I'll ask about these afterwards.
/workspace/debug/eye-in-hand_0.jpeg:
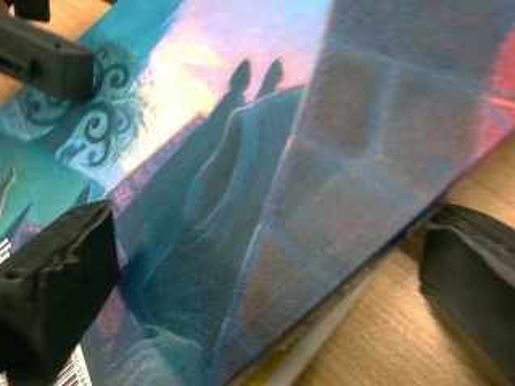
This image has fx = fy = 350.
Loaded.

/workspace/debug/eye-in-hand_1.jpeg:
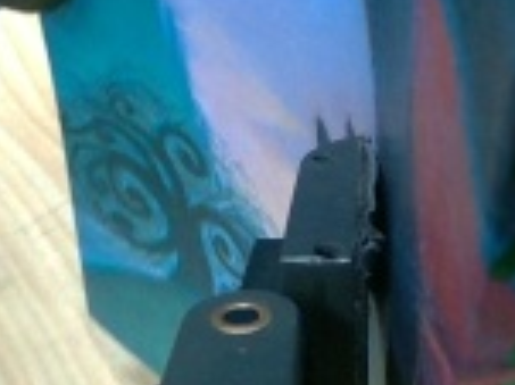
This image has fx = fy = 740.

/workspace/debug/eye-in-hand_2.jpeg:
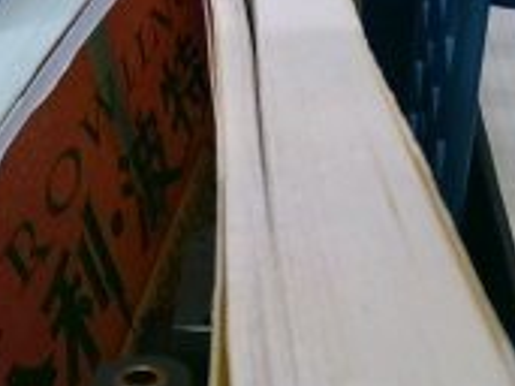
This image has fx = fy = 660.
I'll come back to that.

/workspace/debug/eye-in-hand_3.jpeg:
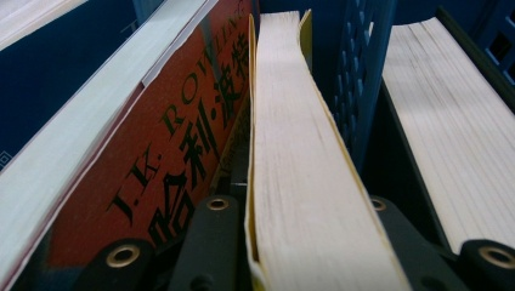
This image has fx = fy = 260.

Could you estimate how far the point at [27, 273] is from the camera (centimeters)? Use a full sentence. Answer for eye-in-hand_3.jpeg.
From the lens, the point at [27, 273] is about 4.1 cm away.
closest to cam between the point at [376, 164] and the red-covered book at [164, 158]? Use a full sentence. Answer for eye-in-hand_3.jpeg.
Between the point at [376, 164] and the red-covered book at [164, 158], the one more in the foreground is the red-covered book at [164, 158].
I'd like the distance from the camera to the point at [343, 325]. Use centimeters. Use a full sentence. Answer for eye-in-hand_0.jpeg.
The point at [343, 325] appears at a camera distance of 10.5 cm.
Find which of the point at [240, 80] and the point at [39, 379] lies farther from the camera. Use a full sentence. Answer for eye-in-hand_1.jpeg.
Of the two, the point at [240, 80] and the point at [39, 379], the farther is the point at [39, 379].
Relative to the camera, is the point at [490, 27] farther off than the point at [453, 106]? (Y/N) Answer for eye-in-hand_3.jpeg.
Y.
